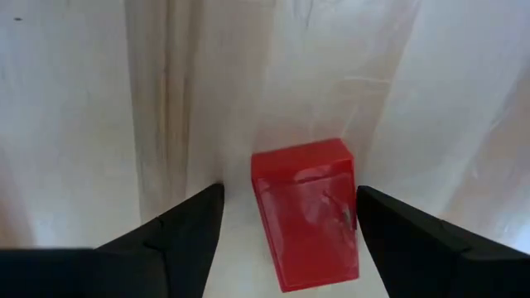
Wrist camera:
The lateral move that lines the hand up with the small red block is 0.5cm right.
